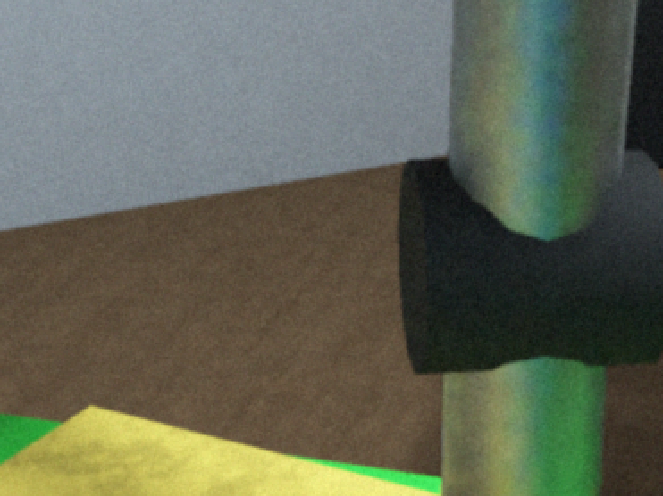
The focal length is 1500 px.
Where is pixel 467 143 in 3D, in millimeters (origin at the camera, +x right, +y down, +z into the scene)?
(43, -33, 477)

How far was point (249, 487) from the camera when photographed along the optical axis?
26.92 inches

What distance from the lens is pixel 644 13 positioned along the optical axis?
187.3 cm

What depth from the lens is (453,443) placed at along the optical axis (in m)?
0.52

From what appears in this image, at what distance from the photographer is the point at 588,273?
0.48m

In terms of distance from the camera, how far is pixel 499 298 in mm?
476

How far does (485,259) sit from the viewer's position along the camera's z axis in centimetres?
47.4

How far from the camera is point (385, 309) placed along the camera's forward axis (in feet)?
9.24

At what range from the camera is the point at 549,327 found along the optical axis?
48.3 cm

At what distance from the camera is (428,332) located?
480mm
